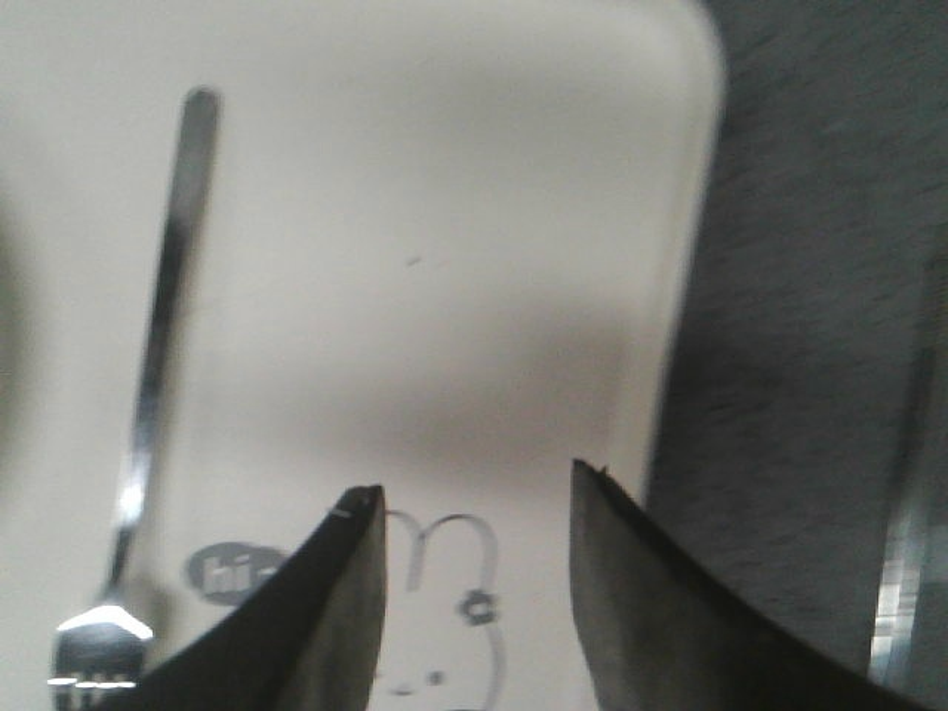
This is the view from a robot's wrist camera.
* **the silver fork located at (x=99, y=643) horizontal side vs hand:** left
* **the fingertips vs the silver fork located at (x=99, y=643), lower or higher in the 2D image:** higher
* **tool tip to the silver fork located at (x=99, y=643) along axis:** 2.2 inches
